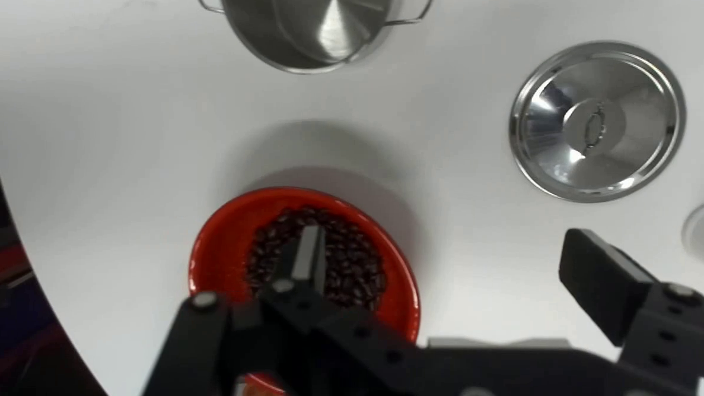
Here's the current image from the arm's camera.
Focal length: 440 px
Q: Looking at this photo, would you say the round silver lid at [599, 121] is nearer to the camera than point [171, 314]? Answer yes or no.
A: yes
